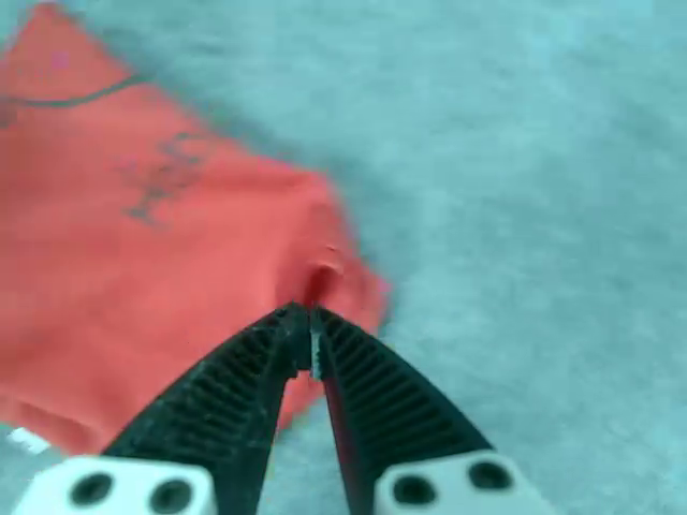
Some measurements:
Q1. What distance is the red shirt at [141, 246] from the camera at?
A1. 0.207 m

Q2. What distance is point [569, 85] from the camera at?
A2. 0.210 m

Q3. What distance is point [620, 83] from the camera at?
A3. 0.212 m

Q4. What distance is point [536, 441] from the camera at?
A4. 0.256 m

Q5. What distance is point [306, 143] from the camera at?
A5. 0.205 m

